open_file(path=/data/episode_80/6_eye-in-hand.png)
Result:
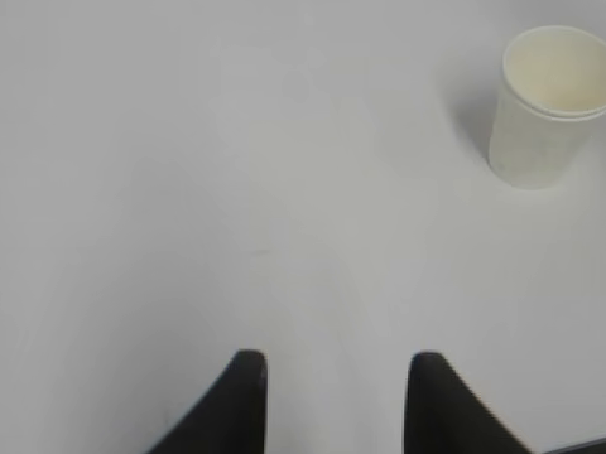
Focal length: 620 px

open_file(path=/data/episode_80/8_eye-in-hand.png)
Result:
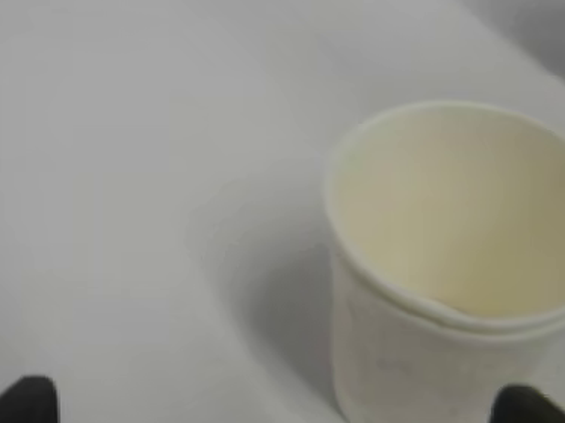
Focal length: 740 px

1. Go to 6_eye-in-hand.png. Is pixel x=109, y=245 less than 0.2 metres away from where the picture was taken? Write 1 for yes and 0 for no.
0
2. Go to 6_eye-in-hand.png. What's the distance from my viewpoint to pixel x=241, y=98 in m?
0.450
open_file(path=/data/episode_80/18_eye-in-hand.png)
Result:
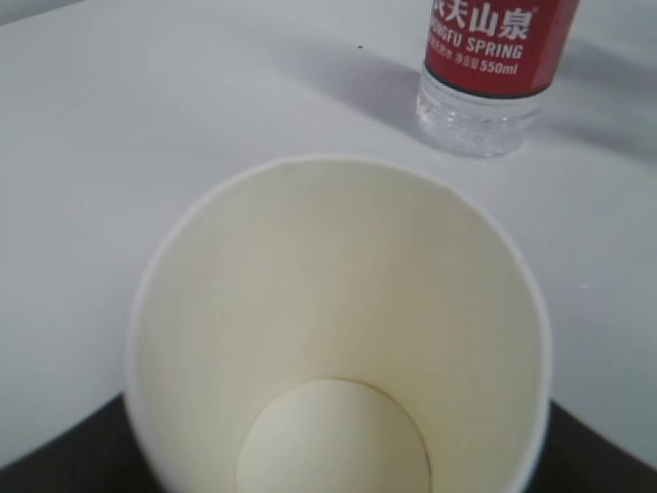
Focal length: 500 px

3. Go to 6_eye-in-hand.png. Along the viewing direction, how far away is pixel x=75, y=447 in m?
0.322
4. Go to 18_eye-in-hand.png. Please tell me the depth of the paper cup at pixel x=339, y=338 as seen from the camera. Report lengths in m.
0.137
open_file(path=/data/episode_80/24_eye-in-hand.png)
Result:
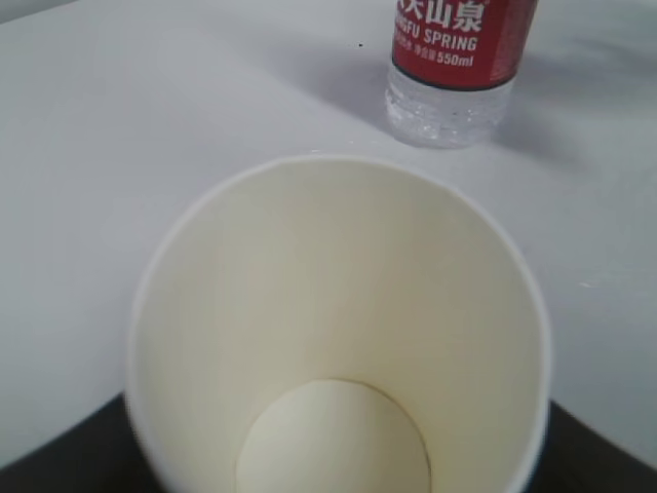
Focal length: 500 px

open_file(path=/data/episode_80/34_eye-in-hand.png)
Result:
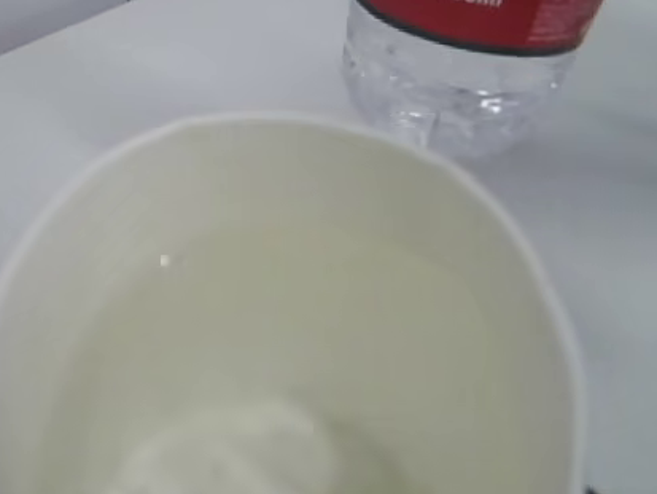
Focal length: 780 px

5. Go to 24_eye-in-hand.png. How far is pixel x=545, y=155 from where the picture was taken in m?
0.243
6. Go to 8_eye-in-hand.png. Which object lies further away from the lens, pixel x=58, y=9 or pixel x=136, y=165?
pixel x=58, y=9
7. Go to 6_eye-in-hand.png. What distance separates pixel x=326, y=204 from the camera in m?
0.398
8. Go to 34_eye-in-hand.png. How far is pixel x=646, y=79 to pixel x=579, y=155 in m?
0.092
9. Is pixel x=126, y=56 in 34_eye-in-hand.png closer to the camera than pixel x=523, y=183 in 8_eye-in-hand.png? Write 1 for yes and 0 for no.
0
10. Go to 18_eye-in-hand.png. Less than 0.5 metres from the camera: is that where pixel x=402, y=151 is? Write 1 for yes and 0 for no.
1
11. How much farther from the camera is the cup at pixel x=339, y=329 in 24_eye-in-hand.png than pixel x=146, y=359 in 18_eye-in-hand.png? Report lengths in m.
0.059
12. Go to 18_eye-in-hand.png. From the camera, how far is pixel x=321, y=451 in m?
0.137
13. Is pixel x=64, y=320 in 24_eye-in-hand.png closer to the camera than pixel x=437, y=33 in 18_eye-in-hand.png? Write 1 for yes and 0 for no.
1
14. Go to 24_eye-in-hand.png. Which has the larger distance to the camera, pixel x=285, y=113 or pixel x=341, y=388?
pixel x=285, y=113
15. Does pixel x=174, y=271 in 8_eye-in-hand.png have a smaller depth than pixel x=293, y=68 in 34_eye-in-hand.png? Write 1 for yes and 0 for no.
1
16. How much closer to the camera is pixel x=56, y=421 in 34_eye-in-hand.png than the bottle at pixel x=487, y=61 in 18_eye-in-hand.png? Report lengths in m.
0.100
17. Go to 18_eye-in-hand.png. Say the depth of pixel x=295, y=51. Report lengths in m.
0.322
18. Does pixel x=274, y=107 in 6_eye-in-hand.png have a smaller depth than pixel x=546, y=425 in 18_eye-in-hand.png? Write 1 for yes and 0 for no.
0
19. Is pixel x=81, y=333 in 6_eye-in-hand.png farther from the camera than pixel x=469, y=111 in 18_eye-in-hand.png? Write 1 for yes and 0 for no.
1
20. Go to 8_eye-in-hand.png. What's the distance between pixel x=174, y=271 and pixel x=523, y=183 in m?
0.117
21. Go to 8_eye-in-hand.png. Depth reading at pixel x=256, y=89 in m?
0.323
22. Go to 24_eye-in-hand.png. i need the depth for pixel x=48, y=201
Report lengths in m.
0.208
